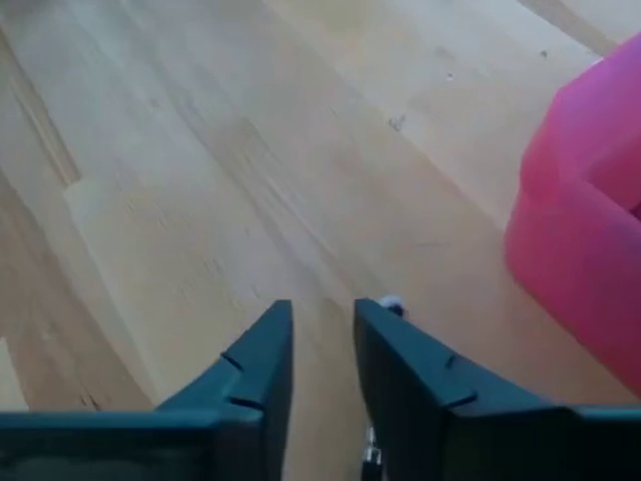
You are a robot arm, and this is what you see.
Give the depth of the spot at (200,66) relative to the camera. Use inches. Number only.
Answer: 8.1
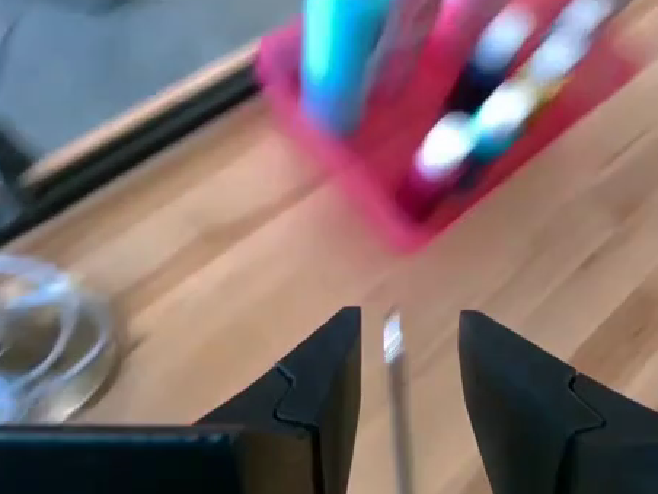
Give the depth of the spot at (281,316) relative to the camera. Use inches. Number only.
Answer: 13.4
